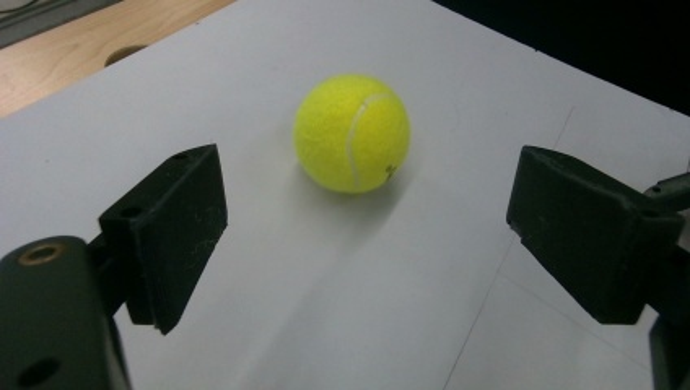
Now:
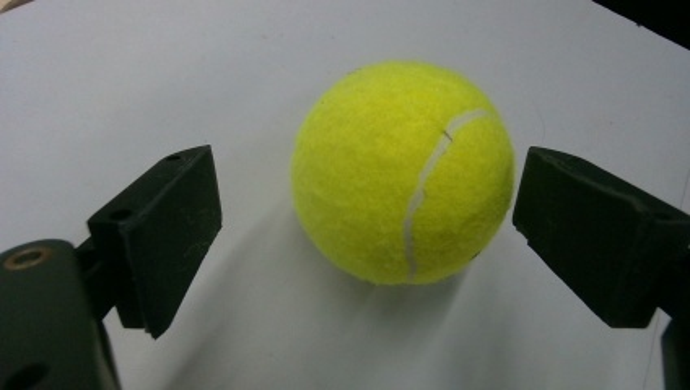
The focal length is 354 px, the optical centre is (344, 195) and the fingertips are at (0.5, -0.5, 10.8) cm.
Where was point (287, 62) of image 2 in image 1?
[288, 84]
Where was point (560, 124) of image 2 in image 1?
[470, 115]
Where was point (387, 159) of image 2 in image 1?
[337, 116]
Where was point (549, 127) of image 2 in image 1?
[462, 117]
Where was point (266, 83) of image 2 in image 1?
[275, 97]
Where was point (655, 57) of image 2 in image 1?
[544, 71]
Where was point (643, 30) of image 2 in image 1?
[539, 53]
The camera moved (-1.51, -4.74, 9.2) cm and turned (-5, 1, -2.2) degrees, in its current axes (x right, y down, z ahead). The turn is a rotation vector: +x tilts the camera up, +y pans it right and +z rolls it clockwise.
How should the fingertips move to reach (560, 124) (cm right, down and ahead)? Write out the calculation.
Match in image 1: (470, 115)
Lens distortion: small
With the camera's turn undone = (470, 115) rotated by (5, -1, 2.2) degrees = (470, 87)
Shift in x = 470 - 560 = -90 px
Pixels from centre = 470 - 344 = 126 px
Depth = (focal length * move right - pixels from centre * move ahead) / shift = (354 * (-1.51) - 126 * 9.2) / (-90) = (-534.54 - 1159.2) / (-90) = -1693.74 / (-90) = 18.8 cm
Right of the camera = (x - centre x) * depth / focal length = (560 - 344) * 18.8 / 354 = 11.5 cm
Down from the camera = (y - centre y) * depth / focal length = (124 - 195) * 18.8 / 354 = -3.8 cm
From the fingertips = (right, down, depth) - fingertips = (11.5, -3.8, 18.8) - (0.5, -0.5, 10.8) = (11.0, -3.3, 8.0) cm
Between the fingers? no
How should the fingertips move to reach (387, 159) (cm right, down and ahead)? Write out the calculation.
Match in image 1: (337, 116)
Lens distortion: small
With the camera's turn undone = (337, 116) rotated by (5, -1, 2.2) degrees = (334, 82)
Shift in y = 82 - 159 = -77 px
Pixels from centre = 82 - 195 = -113 px
Depth = (focal length * move down - pixels from centre * move ahead) / shift = (354 * (-4.74) - (-113) * 9.2) / (-77) = (-1677.96 - (-1039.6)) / (-77) = -638.36 / (-77) = 8.3 cm
Right of the camera = (x - centre x) * depth / focal length = (387 - 344) * 8.3 / 354 = 1.0 cm
Down from the camera = (y - centre y) * depth / focal length = (159 - 195) * 8.3 / 354 = -0.8 cm
From the fingertips = (right, down, depth) - fingertips = (1.0, -0.8, 8.3) - (0.5, -0.5, 10.8) = (0.5, -0.3, -2.5) cm
Between the fingers? maybe
